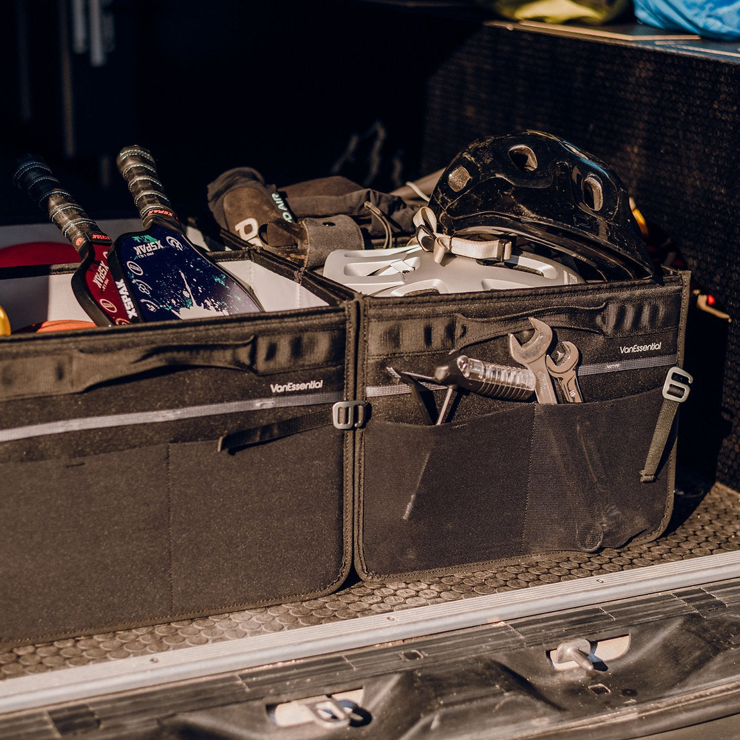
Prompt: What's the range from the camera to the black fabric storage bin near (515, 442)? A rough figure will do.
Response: 139 centimetres

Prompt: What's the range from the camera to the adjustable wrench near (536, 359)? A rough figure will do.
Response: 138 centimetres

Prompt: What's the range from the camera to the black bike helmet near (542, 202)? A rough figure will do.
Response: 149 centimetres

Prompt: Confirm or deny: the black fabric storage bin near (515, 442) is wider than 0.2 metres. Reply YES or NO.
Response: YES

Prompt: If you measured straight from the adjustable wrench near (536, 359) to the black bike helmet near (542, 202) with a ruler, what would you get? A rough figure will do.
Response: 20 centimetres

